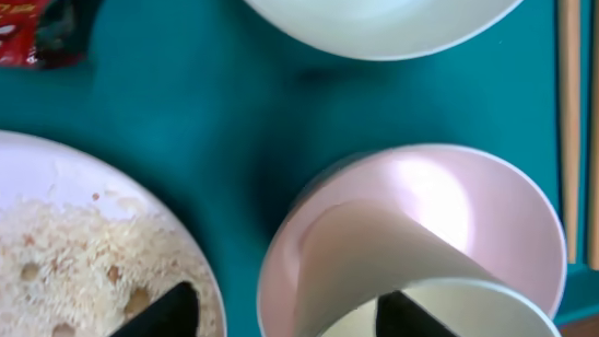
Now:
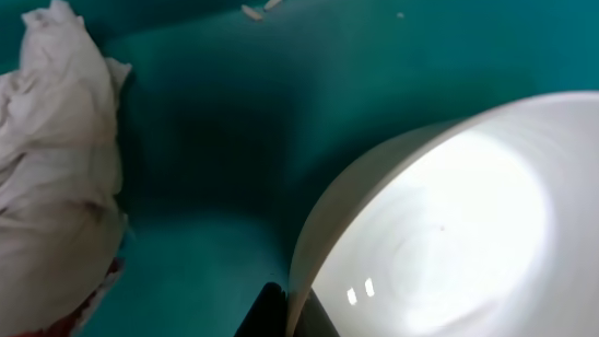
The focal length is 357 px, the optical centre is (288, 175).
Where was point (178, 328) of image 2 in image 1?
[173, 50]
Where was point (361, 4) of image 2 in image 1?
out of view
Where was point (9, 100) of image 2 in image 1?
out of view
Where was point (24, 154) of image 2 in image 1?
out of view
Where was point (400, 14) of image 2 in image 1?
out of view
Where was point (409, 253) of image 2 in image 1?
out of view
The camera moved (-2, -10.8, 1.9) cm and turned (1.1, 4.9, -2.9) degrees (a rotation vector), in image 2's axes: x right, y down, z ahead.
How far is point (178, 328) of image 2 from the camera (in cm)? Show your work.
In image 1: (173, 50)
Lens distortion: small
Without the rotation = (173, 50) rotated by (-1.1, -4.9, 2.9) degrees = (146, 47)
Shift in y = 47 − 328 = -281 px
Pixels from centre = 47 − 175 = -128 px
Depth = (focal length × move down − pixels from centre × move ahead) / shift = (357 × (-10.8) − (-128) × 1.9) / (-281) = (-3855.6 − (-243.2)) / (-281) = -3612.4 / (-281) = 12.9 cm
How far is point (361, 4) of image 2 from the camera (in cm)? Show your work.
In image 1: out of view, so can't triangulate
Depth ≈ 10.6 cm
